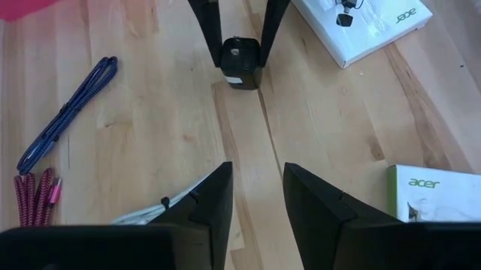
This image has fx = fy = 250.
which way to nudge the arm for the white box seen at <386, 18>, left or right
right
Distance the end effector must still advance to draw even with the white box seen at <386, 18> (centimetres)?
~13.9 centimetres
